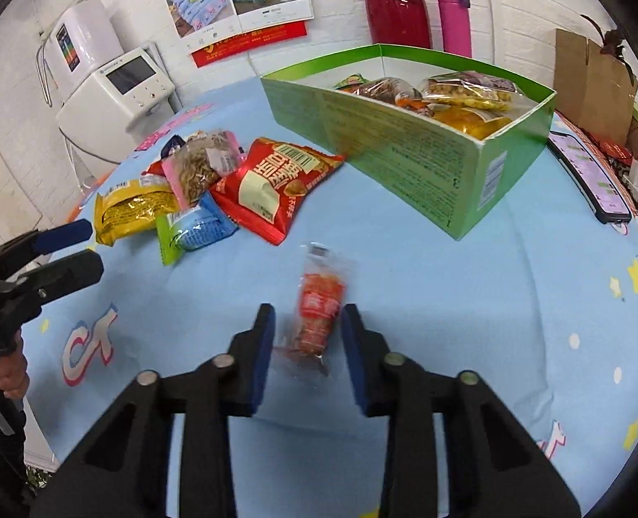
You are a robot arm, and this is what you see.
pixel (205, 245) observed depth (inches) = 7.4
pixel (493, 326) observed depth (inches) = 4.3
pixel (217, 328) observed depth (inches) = 5.7
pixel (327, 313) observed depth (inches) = 4.8
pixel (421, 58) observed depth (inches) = 9.8
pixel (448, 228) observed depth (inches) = 5.7
